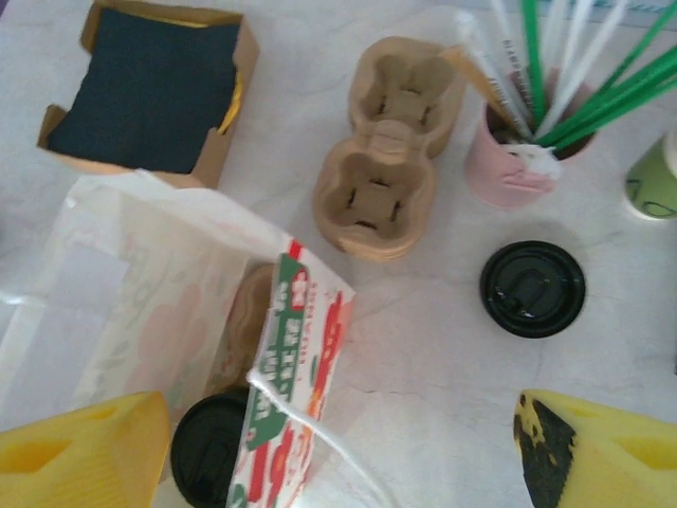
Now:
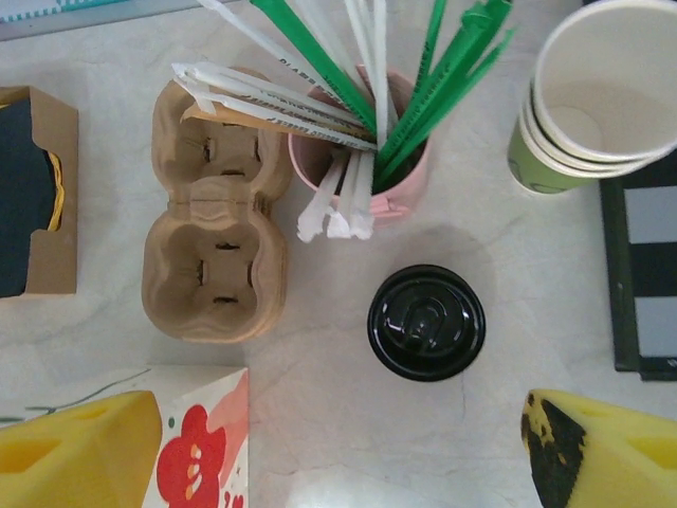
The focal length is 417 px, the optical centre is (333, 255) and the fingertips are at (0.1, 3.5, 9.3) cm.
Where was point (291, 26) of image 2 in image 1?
[530, 18]
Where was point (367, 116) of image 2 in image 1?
[540, 108]
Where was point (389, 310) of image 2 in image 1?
[502, 271]
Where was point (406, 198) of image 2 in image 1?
[549, 182]
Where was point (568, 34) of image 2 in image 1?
out of view
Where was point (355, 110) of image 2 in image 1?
[535, 100]
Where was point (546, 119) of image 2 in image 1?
out of view
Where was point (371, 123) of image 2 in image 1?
[542, 114]
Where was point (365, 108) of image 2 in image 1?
[543, 101]
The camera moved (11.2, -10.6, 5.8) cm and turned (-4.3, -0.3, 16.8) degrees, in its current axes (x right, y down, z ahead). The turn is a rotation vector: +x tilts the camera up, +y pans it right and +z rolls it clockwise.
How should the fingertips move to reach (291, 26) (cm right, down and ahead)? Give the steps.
Same point in image 1: (530, 18)
Lens distortion: small
Corrected for the turn = (530, 18) rotated by (4.3, 0.3, -16.8) degrees = (457, -76)
Parallax in x = 457 − 291 = 166 px
Pixels from centre = 457 − 333 = 124 px
Depth = (focal length × move right − pixels from centre × move ahead) / parallax = (417 × 11.2 − 124 × 5.8) / 166 = (4670.4 − 719.2) / 166 = 3951.2 / 166 = 23.8 cm
Right of the camera = (x − centre x) × depth / focal length = (291 − 333) × 23.8 / 417 = -2.4 cm
Down from the camera = (y − centre y) × depth / focal length = (26 − 255) × 23.8 / 417 = -13.1 cm
From the fingertips = (right, down, depth) − fingertips = (-2.4, -13.1, 23.8) − (0.1, 3.5, 9.3) = (-2.5, -16.6, 14.5) cm
Would the fingertips close on that exact spot? no
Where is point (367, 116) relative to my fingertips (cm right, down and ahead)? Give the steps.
Same point in image 1: (540, 108)
Lens distortion: small
Corrected for the turn = (540, 108) rotated by (4.3, 0.3, -16.8) degrees = (492, 15)
Parallax in x = 492 − 367 = 125 px
Pixels from centre = 492 − 333 = 159 px
Depth = (focal length × move right − pixels from centre × move ahead) / parallax = (417 × 11.2 − 159 × 5.8) / 125 = (4670.4 − 922.2) / 125 = 3748.2 / 125 = 30.0 cm
Right of the camera = (x − centre x) × depth / focal length = (367 − 333) × 30.0 / 417 = 2.4 cm
Down from the camera = (y − centre y) × depth / focal length = (116 − 255) × 30.0 / 417 = -10.0 cm
From the fingertips = (right, down, depth) − fingertips = (2.4, -10.0, 30.0) − (0.1, 3.5, 9.3) = (2.3, -13.5, 20.7) cm
Would the fingertips close on that exact spot? no
